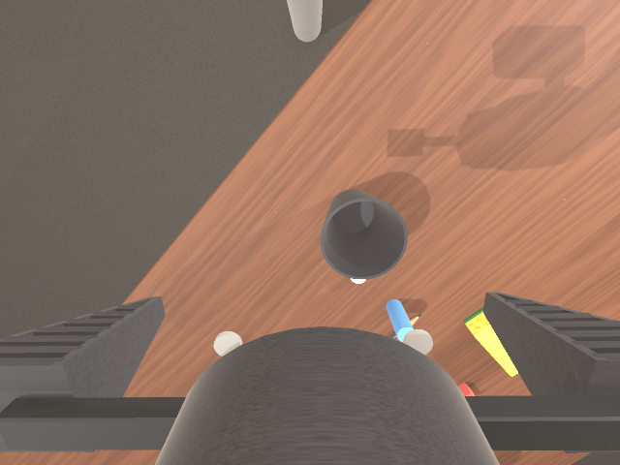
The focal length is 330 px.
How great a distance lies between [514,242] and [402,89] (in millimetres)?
242

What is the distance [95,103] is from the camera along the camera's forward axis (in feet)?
3.737

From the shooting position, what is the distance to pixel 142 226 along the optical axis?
1.286 m

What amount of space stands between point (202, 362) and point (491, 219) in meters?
0.450

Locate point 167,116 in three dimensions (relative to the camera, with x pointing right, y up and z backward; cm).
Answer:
(-50.6, 41.0, -115.0)

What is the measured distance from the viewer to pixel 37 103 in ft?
3.746

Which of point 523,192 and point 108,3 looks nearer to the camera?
point 523,192

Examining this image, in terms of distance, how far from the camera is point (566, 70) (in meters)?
0.353

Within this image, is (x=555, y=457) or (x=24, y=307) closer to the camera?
(x=555, y=457)

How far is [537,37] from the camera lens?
34.3cm

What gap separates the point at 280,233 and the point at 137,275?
1176 millimetres

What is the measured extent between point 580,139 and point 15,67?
5.157 ft

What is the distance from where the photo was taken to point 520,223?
0.410 m

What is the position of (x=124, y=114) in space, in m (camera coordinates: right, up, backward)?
(-0.657, 0.417, -1.150)

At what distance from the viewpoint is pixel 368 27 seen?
34.2 centimetres

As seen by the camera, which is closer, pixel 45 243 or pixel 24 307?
pixel 45 243

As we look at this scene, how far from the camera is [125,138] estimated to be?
1176 mm

